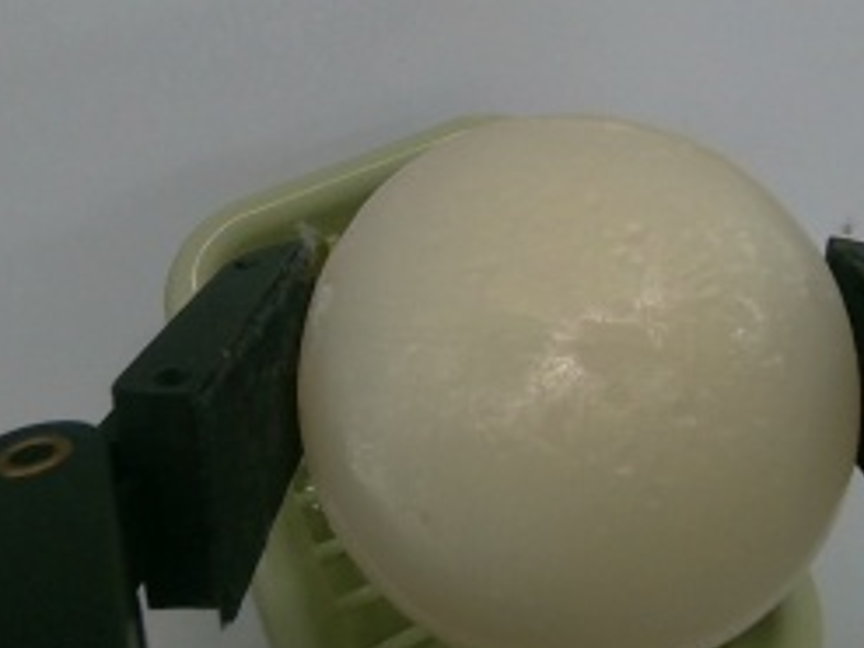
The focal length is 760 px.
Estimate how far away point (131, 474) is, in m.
0.068
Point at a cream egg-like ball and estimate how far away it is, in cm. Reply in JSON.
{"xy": [582, 359], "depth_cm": 7.6}
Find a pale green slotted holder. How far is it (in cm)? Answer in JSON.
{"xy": [334, 625], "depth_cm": 12.5}
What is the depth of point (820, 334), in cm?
8.2
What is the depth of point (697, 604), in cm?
7.4
